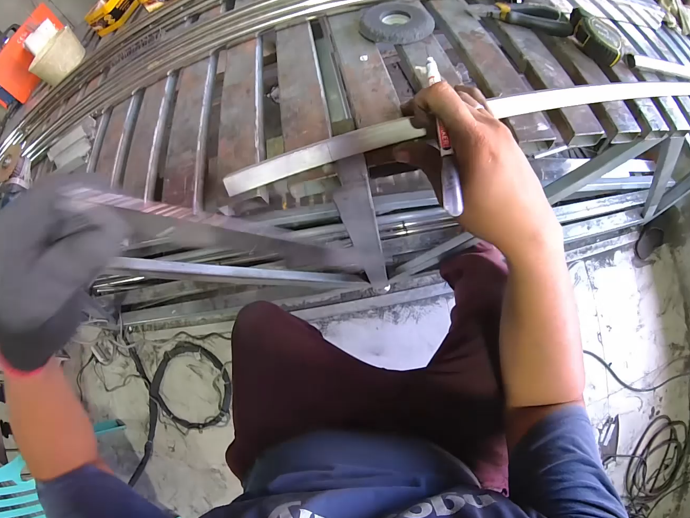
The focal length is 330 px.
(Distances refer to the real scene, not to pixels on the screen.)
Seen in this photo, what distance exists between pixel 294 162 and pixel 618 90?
16.30 inches

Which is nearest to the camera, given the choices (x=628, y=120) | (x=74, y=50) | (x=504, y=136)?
(x=504, y=136)

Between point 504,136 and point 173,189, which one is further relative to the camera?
point 173,189

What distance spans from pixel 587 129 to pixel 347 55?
0.954 ft

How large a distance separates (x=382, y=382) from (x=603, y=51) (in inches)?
23.51

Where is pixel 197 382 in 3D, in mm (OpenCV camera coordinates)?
(-580, 495, 1126)

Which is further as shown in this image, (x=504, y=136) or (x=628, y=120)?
(x=628, y=120)

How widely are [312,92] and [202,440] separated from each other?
1.284m

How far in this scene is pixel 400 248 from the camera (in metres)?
0.958

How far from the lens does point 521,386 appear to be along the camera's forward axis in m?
0.303

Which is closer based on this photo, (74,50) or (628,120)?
(628,120)

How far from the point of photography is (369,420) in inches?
18.32

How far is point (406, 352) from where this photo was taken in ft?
3.546

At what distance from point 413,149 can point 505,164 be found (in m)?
0.082

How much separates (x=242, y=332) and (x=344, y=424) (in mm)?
304

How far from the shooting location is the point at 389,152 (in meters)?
0.271

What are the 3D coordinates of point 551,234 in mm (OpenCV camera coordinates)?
(174, -20, 232)

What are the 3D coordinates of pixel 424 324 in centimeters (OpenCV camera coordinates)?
(27.7, 22.7, 109.1)

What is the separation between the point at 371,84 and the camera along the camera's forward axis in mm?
308

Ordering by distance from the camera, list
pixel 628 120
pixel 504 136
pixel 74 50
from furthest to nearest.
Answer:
1. pixel 74 50
2. pixel 628 120
3. pixel 504 136

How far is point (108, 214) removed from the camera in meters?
0.132

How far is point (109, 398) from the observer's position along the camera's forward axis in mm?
1193

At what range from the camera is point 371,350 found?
3.563 feet
